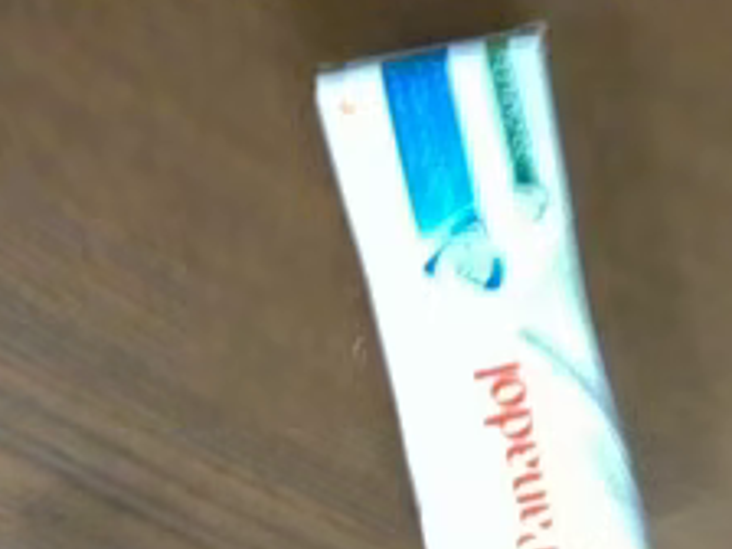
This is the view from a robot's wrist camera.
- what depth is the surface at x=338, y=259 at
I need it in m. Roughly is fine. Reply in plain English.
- The depth of the surface at x=338, y=259 is 0.27 meters.
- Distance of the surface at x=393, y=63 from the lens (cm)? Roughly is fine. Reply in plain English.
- The surface at x=393, y=63 is at a depth of 23 centimeters.
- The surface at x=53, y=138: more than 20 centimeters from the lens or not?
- Yep.
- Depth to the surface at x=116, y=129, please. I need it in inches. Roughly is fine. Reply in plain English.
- The camera is separated from the surface at x=116, y=129 by 11 inches.
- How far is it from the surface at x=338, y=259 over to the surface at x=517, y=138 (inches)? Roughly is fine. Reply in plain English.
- distance from the surface at x=338, y=259 to the surface at x=517, y=138 is roughly 2 inches
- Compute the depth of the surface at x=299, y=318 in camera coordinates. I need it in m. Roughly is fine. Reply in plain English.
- The distance between the lens and the surface at x=299, y=318 is 0.27 meters.
